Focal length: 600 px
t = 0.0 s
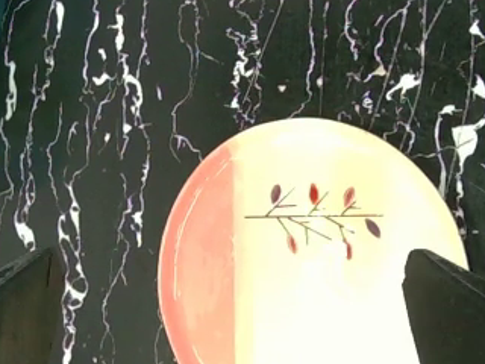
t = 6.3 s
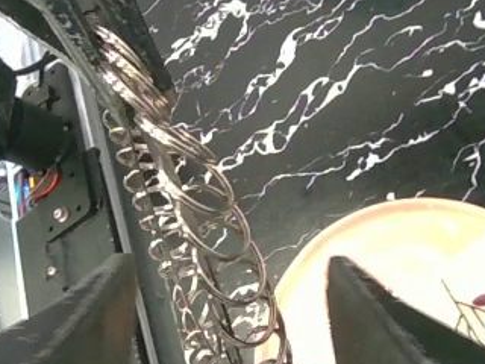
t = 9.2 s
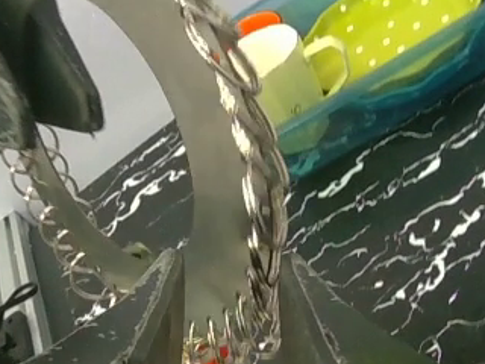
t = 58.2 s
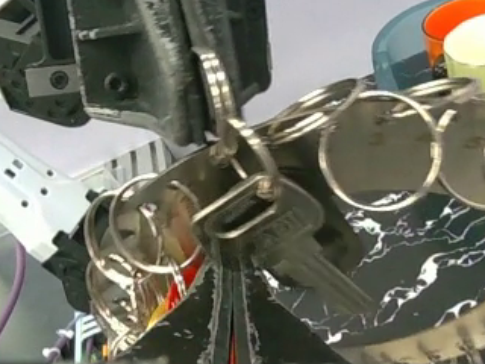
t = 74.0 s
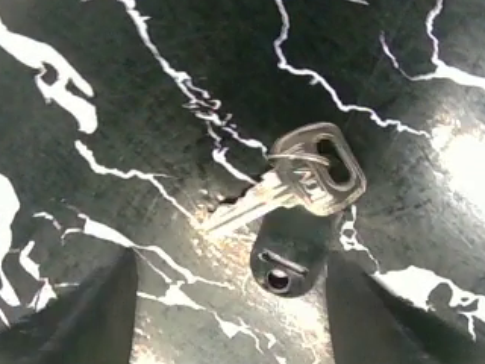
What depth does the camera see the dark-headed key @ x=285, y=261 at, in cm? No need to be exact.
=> 18
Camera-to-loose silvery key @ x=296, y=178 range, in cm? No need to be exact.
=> 17
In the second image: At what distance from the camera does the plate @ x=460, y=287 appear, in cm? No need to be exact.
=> 35
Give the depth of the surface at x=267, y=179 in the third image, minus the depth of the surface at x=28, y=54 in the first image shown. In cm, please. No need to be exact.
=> -39
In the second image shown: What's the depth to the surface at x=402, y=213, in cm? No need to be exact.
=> 38
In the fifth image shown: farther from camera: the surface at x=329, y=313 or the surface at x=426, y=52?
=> surface at x=329, y=313
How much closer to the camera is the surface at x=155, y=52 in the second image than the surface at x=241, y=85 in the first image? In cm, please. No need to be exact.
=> 24
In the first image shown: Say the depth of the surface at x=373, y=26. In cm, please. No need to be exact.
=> 37
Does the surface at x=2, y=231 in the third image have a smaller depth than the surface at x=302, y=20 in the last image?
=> nope
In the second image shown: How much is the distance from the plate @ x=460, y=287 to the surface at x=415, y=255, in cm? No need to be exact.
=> 3
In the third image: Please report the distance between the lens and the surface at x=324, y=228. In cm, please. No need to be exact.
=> 54
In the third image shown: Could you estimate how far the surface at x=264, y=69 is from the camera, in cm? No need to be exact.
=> 54
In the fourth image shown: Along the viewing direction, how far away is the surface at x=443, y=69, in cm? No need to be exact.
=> 58
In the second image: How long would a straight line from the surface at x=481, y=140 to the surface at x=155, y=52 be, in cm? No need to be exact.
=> 28
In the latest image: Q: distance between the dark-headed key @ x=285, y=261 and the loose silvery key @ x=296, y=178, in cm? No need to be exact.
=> 3
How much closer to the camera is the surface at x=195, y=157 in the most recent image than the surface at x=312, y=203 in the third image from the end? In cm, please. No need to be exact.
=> 39
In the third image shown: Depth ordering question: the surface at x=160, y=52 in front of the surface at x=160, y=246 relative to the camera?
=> yep
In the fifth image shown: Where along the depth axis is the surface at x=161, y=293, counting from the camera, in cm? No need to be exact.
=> 20
